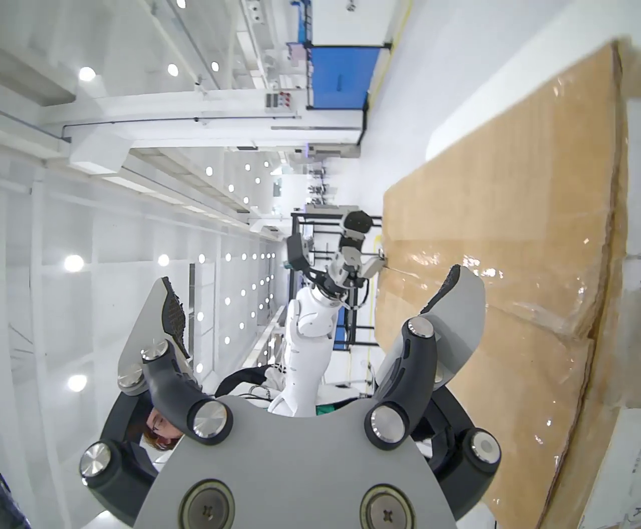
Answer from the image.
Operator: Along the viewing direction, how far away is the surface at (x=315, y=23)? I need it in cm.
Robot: 269.6 cm
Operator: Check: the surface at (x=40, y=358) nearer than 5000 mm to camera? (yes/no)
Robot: Yes
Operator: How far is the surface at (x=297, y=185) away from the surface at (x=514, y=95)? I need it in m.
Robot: 5.864 m
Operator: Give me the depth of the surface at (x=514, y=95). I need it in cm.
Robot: 29.0 cm
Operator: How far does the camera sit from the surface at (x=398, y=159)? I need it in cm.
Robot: 268.8 cm
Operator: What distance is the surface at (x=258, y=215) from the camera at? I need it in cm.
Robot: 634.6 cm
